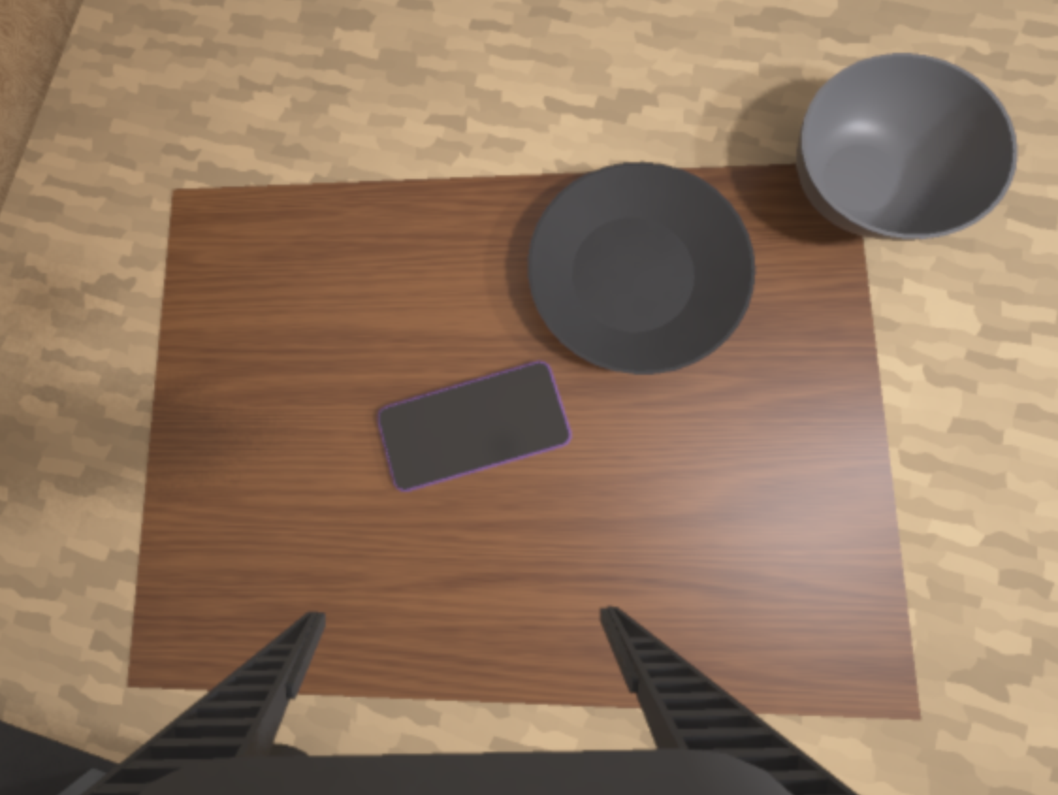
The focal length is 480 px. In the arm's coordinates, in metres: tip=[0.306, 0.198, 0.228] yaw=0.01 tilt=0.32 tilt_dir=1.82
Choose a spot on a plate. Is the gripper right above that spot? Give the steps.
Plate: at (641, 268)
Spot straight below the gripper: (489, 503)
Error right in the image ≈ 0.131 m
Error up in the image ≈ 0.190 m
Image right, in the arm's axes = (cos(yaw), sin(yaw)) = (cos(0.01), sin(0.01)) = (1.000, 0.010)
Image up, in the arm's axes = (-sin(yaw), cos(yaw)) = (-0.010, 1.000)
Move = error right * image right + error up * image up = 0.131 * (1.000, 0.010) + 0.190 * (-0.010, 1.000) = (0.129, 0.191) m
New position = tip + move = (0.306, 0.198) + (0.129, 0.191) = (0.435, 0.389) m
Length of the move = sqrt(0.129^2 + 0.191^2) = 0.230 m
Lined up (within 0.02 m)? 0.230 >= 0.02, so no
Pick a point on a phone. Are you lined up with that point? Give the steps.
Phone: at (473, 426)
Spot straight below the gripper: (489, 503)
Error right in the image ≈ -0.011 m
Error up in the image ≈ 0.062 m
Image right, in the arm's axes = (cos(yaw), sin(yaw)) = (cos(0.01), sin(0.01)) = (1.000, 0.010)
Image up, in the arm's axes = (-sin(yaw), cos(yaw)) = (-0.010, 1.000)
Move = error right * image right + error up * image up = -0.011 * (1.000, 0.010) + 0.062 * (-0.010, 1.000) = (-0.012, 0.062) m
New position = tip + move = (0.306, 0.198) + (-0.012, 0.062) = (0.294, 0.260) m
Length of the move = sqrt((-0.012)^2 + 0.062^2) = 0.063 m
Lined up (within 0.02 m)? 0.063 >= 0.02, so no
